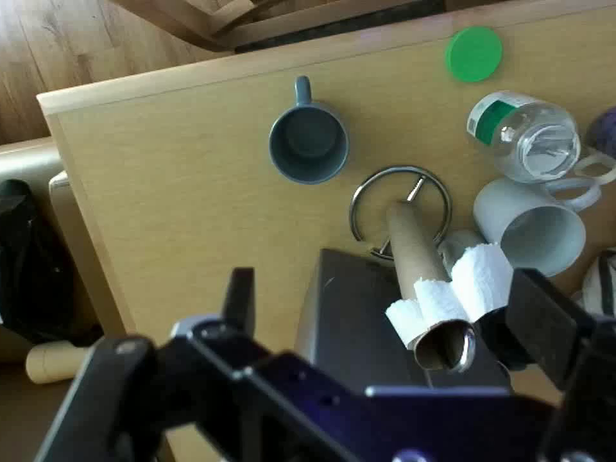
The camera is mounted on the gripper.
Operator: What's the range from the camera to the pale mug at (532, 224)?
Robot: 565 mm
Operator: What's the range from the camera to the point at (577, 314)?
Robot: 130 mm
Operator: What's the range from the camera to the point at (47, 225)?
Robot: 999 mm
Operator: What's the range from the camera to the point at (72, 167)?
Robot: 638 mm
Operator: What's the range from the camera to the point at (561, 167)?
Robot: 484 mm
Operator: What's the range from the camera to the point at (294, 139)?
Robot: 602 mm
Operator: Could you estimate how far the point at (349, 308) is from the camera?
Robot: 528 mm
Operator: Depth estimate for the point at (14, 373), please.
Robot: 1244 mm
